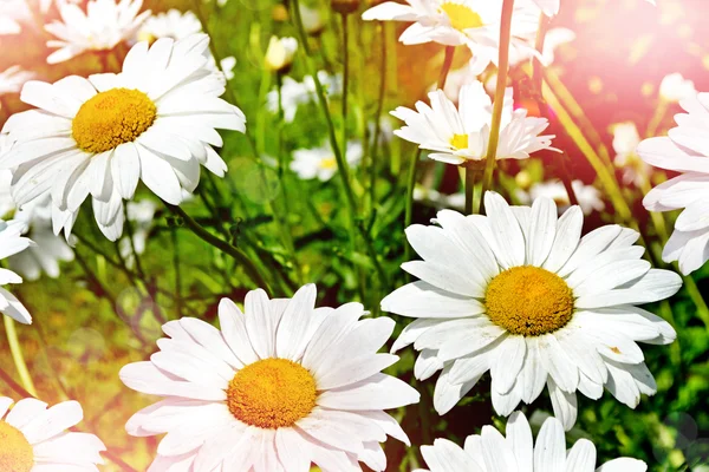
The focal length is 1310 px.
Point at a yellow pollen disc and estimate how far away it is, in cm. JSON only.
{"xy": [528, 301], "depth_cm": 29.4}
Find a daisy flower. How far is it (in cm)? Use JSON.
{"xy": [531, 308], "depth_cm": 29.2}
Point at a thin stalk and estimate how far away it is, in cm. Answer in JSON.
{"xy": [222, 247], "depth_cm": 32.4}
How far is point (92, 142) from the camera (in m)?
0.325
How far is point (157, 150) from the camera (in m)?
0.314
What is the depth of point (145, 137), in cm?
32.2
